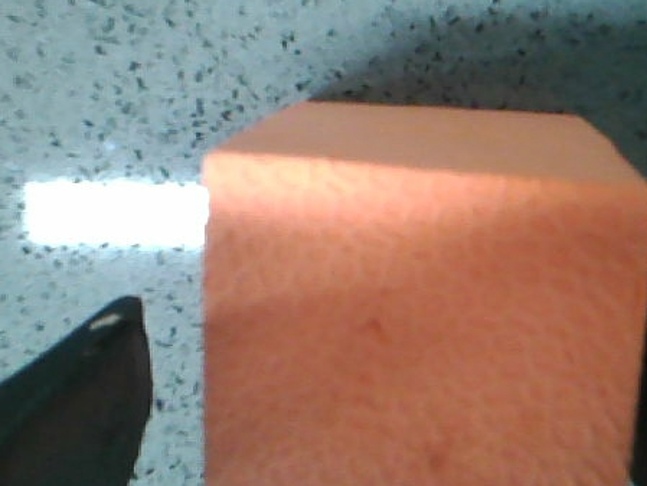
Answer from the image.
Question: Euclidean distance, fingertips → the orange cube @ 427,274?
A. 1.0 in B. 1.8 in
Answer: A

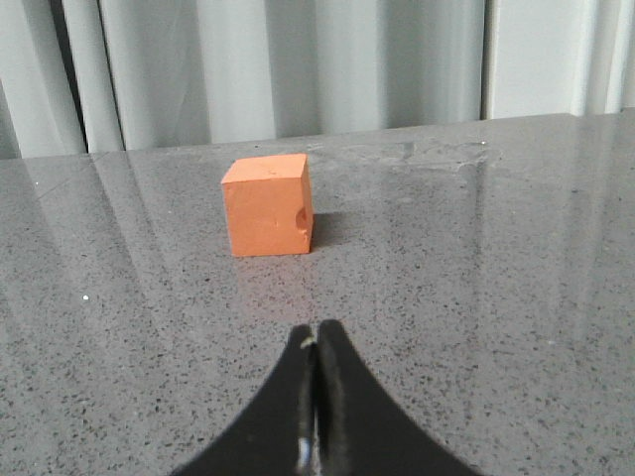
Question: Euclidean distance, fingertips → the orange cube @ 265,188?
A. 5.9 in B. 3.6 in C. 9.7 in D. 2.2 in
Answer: C

